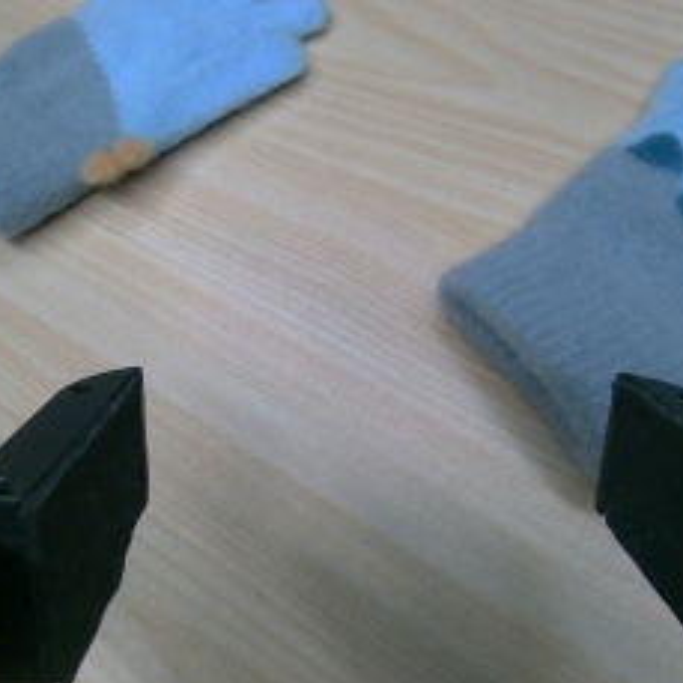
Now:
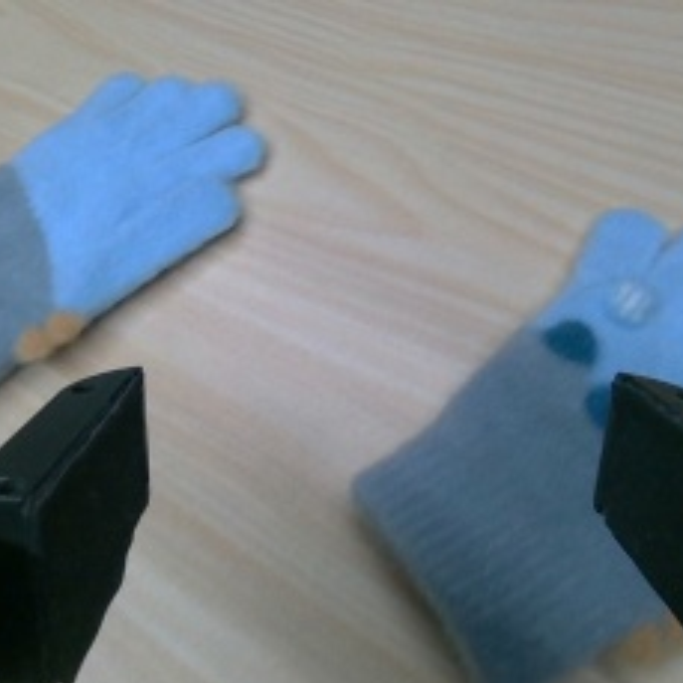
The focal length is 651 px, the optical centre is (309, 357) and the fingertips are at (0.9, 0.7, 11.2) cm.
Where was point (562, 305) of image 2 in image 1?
[642, 129]
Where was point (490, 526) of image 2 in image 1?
[591, 304]
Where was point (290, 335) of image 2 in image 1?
[362, 170]
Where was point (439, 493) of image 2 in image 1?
[537, 278]
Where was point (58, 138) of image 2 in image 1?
out of view
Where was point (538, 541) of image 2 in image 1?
[641, 318]
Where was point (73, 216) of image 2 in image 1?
[137, 60]
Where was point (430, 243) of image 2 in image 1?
[500, 92]
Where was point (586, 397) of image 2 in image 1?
[678, 199]
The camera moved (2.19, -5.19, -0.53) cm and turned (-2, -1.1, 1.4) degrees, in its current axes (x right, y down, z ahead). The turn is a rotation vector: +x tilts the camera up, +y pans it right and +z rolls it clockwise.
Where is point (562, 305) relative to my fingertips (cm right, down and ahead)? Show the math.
In image 1: (642, 129)
Lens distortion: small
Corrected for the turn = (642, 129) rotated by (2, 1.1, -1.4) degrees = (656, 92)
Disparity in y = 92 - 305 = -213 px
Pixels from centre = 92 - 357 = -265 px
Depth = (focal length * move down - pixels from centre * move ahead) / disparity = (651 * (-5.19) - (-265) * (-0.53)) / (-213) = (-3378.69 - 140.45) / (-213) = -3519.14 / (-213) = 16.5 cm
Right of the camera = (x - centre x) * depth / focal length = (562 - 309) * 16.5 / 651 = 6.4 cm
Down from the camera = (y - centre y) * depth / focal length = (305 - 357) * 16.5 / 651 = -1.3 cm
Offset = (right, down, depth) - fingertips = (6.4, -1.3, 16.5) - (0.9, 0.7, 11.2) = (5.5, -2.0, 5.3) cm
Is that point where the fingertips would close? no
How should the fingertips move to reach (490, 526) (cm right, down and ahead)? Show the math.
In image 1: (591, 304)
Lens distortion: small
Corrected for the turn = (591, 304) rotated by (2, 1.1, -1.4) degrees = (605, 273)
Disparity in y = 273 - 526 = -253 px
Pixels from centre = 273 - 357 = -84 px
Depth = (focal length * move down - pixels from centre * move ahead) / disparity = (651 * (-5.19) - (-84) * (-0.53)) / (-253) = (-3378.69 - 44.52) / (-253) = -3423.21 / (-253) = 13.5 cm
Right of the camera = (x - centre x) * depth / focal length = (490 - 309) * 13.5 / 651 = 3.8 cm
Down from the camera = (y - centre y) * depth / focal length = (526 - 357) * 13.5 / 651 = 3.5 cm
Offset = (right, down, depth) - fingertips = (3.8, 3.5, 13.5) - (0.9, 0.7, 11.2) = (2.9, 2.8, 2.3) cm
Is that point where the fingertips would close? no
